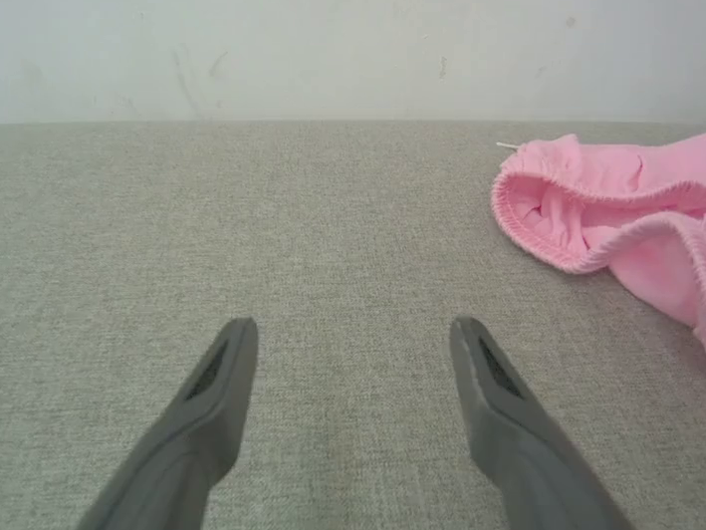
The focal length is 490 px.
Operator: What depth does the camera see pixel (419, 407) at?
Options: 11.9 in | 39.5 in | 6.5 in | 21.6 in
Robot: 6.5 in
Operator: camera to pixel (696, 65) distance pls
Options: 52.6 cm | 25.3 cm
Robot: 52.6 cm
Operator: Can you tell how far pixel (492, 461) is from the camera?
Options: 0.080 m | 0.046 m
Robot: 0.080 m
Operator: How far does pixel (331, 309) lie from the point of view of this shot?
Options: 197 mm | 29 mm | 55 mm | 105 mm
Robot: 197 mm
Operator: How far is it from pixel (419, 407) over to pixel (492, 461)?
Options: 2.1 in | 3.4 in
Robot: 3.4 in
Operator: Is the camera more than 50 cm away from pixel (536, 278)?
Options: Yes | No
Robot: No
